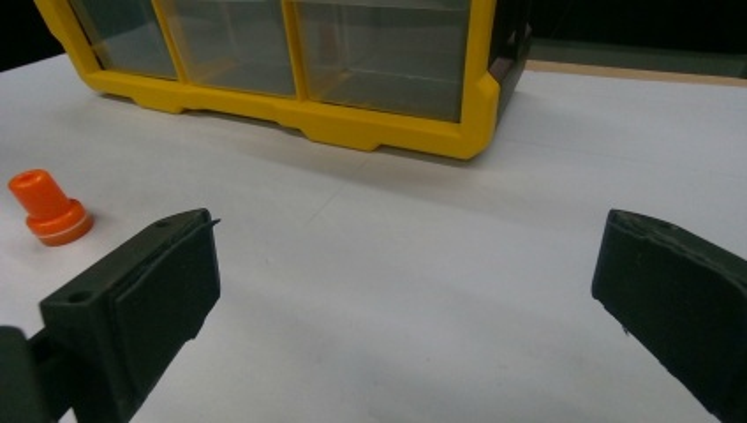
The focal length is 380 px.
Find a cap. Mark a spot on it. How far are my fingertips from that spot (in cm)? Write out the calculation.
Where the fingertips would meet: at (403, 233), depth ~ 11.2 cm
Cap: at (46, 210), depth ~ 19.8 cm
Ahead = object depth - fingertip depth = 19.8 - 11.2 = 8.6 cm
Right of the fingertips ~ -17.9 cm
Down from the fingertips ~ -0.7 cm
Total distance = sqrt(ahead**2 + right**2 + down**2) = sqrt(8.6**2 + (-17.9)**2 + (-0.7)**2) = 19.9 cm
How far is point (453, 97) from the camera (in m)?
0.23
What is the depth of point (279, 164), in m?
0.26
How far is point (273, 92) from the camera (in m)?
0.28
